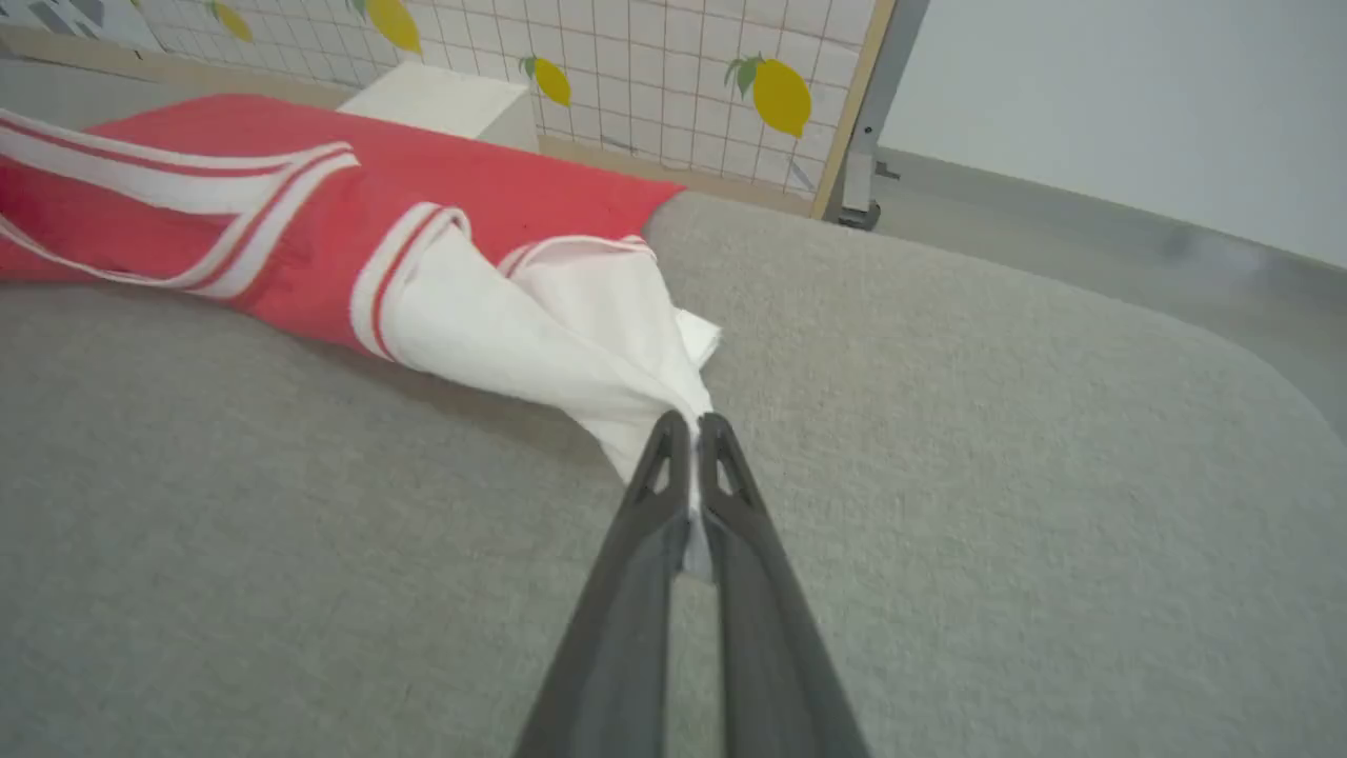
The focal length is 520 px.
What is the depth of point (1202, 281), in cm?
84.6
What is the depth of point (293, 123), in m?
0.306
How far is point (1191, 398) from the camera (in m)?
0.239
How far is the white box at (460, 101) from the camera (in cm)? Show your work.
Actual size: about 24.8 cm
Opposite edges: (372, 82), (533, 117)
Apparent size = sqrt((533 - 372)^2 + (117 - 82)^2) = 165 px
Depth = focal length * actual size / apparent size = 520 * 24.8 / 165 = 78.2 cm
